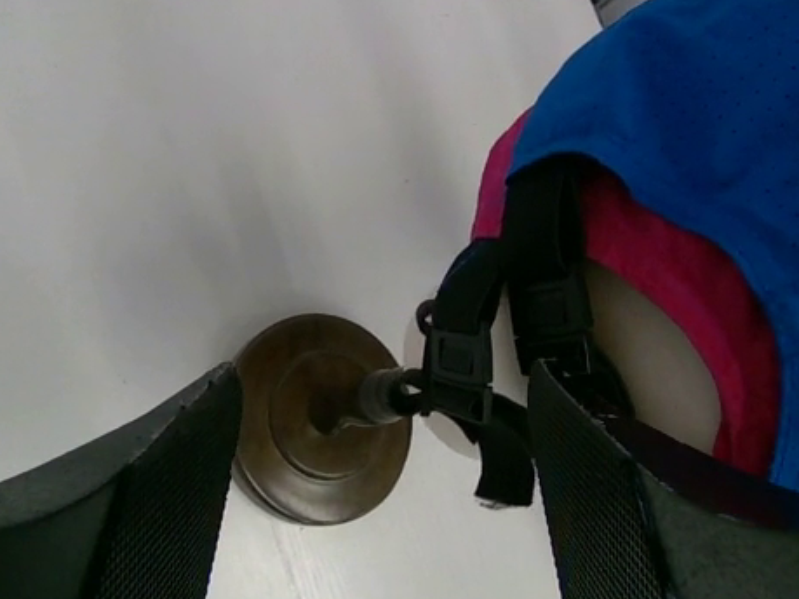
- the magenta-pink fabric cap located at [665, 267] L/R of the gripper: Right
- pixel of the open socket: No open socket in this image
